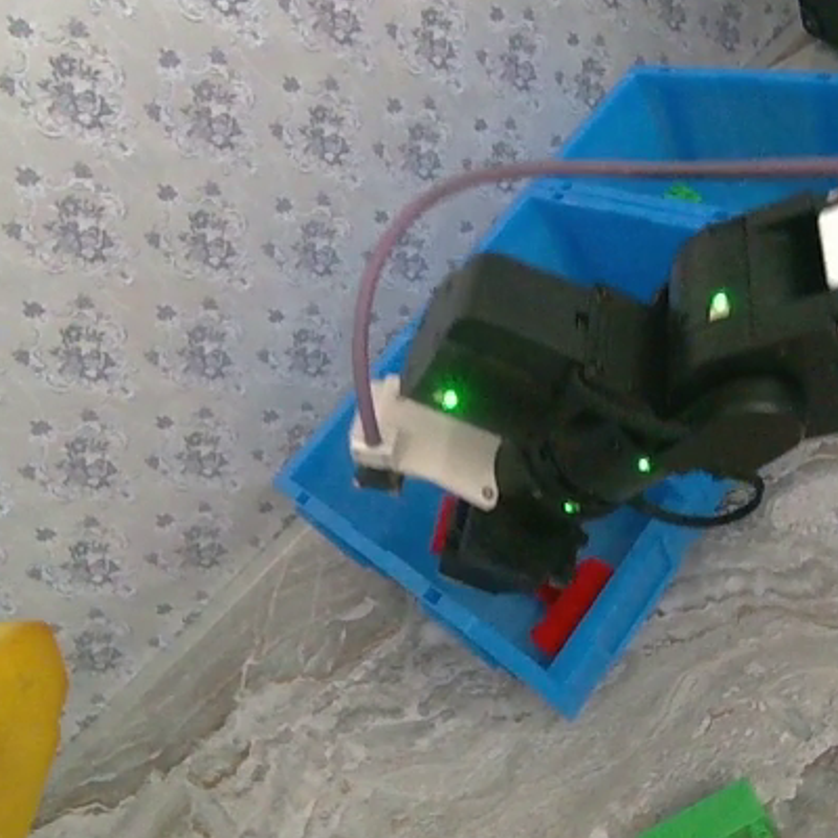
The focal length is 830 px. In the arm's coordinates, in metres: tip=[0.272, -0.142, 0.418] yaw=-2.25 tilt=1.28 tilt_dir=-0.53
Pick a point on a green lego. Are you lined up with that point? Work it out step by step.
Green lego: at (728, 824)
Spot straight below the gripper: below the image
Error right in the image: about -0.041 m
Error up in the image: about 0.081 m
Image right, in the arm's axes = (cos(yaw), sin(yaw)) = (cos(-2.25), sin(-2.25)) = (-0.628, -0.778)
Image up, in the arm's axes = (-sin(yaw), cos(yaw)) = (0.778, -0.628)
Move = error right * image right + error up * image up = -0.041 * (-0.628, -0.778) + 0.081 * (0.778, -0.628) = (0.089, -0.019) m
Target = tip + move = (0.272, -0.142) + (0.089, -0.019) = (0.361, -0.161) m
Length of the move = sqrt(0.089^2 + (-0.019)^2) = 0.091 m
Lined up (within 0.02 m)? 0.091 >= 0.02, so no
